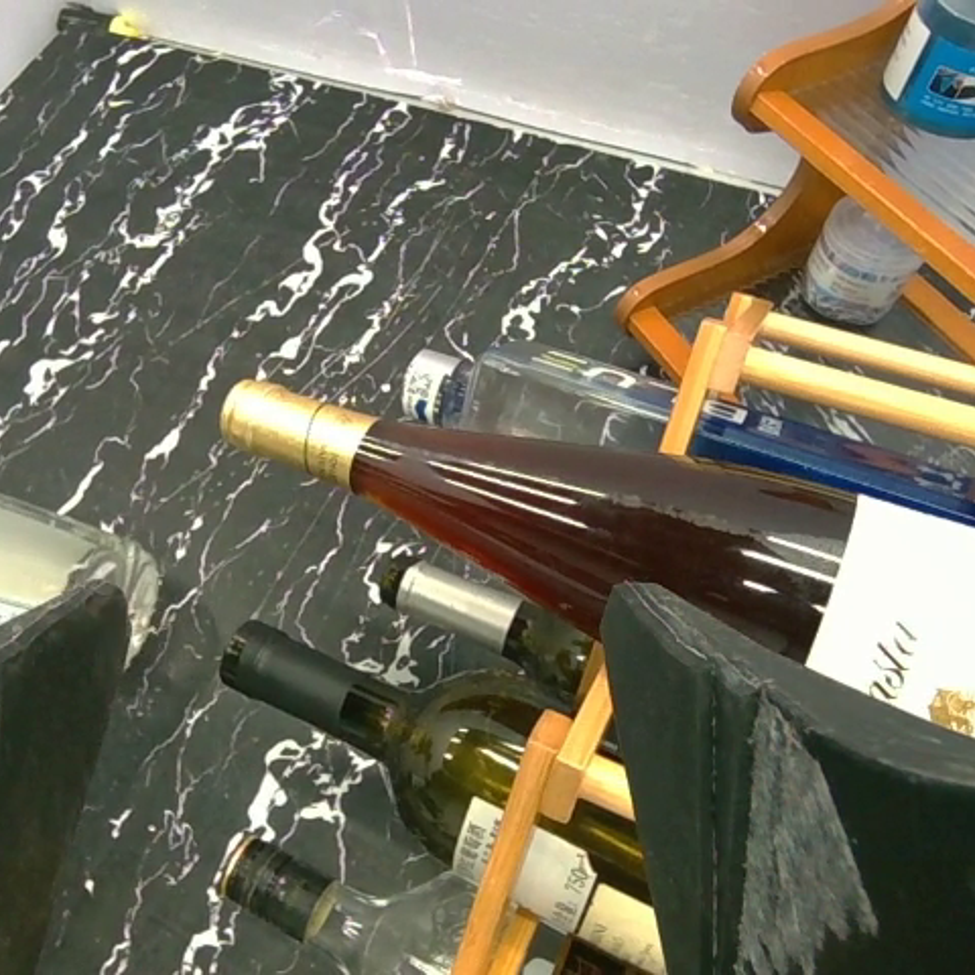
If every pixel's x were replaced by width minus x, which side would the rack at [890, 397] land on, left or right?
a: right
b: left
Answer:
b
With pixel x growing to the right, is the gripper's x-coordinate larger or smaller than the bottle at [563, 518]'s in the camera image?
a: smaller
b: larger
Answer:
a
